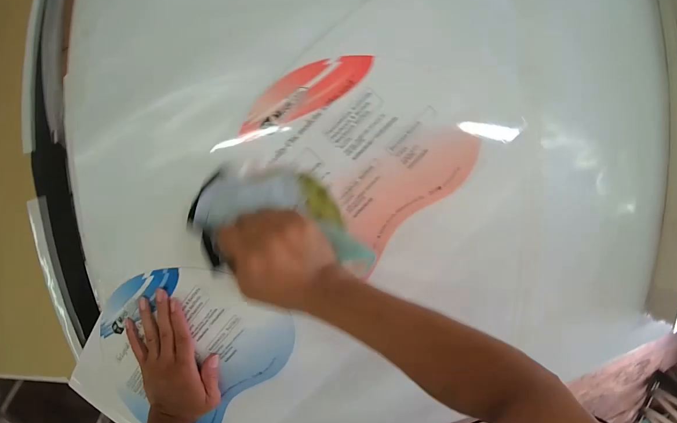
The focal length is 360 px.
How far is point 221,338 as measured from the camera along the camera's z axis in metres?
0.388

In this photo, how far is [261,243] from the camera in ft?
1.029

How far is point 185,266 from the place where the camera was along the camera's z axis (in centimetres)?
36.9

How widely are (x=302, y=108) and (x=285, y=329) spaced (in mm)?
249

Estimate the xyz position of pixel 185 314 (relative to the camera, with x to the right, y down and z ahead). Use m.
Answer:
(-0.183, 0.115, 0.379)

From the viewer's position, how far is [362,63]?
1.156 feet

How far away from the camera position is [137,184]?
37.0cm

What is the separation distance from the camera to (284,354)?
0.401 metres

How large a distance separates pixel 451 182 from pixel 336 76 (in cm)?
17.4

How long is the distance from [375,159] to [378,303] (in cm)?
15.1

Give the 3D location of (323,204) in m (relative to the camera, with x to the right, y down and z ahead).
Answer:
(-0.016, -0.007, 0.372)

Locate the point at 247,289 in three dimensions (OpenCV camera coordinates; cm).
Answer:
(-8.9, 7.3, 32.8)

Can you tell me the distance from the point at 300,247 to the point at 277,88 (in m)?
0.164

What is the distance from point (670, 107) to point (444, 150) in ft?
1.537

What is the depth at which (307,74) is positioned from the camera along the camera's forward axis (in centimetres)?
34.8

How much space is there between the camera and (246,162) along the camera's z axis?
35.0cm

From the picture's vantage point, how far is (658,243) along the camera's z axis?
0.447m

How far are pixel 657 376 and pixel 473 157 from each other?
285.0 cm
